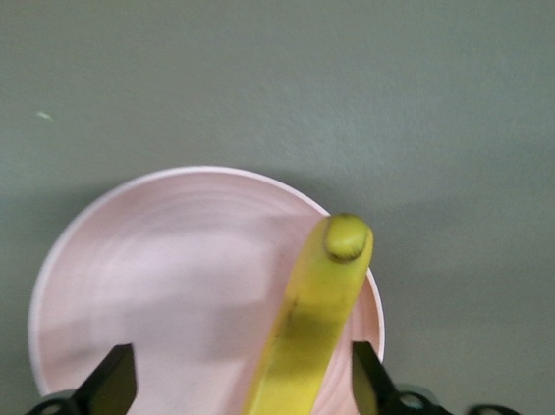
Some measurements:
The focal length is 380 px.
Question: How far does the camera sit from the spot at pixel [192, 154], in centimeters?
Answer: approx. 22.7cm

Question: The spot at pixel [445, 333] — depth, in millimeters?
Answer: approx. 242mm

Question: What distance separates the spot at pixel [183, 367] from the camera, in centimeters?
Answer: approx. 23.1cm

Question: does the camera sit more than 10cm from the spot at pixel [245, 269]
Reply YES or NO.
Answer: YES

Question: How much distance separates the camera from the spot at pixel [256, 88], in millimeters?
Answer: approx. 226mm

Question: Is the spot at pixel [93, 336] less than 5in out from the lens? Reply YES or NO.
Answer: NO

